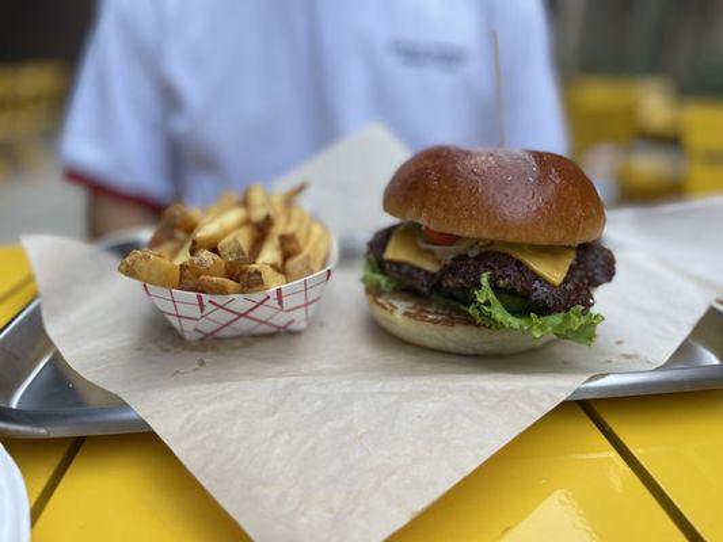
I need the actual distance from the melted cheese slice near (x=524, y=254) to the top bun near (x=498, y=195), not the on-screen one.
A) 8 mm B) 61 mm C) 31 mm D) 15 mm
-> C
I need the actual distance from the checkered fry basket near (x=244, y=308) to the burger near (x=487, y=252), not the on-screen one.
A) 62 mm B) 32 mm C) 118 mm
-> C
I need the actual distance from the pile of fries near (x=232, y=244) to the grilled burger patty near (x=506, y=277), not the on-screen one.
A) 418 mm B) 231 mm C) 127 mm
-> C
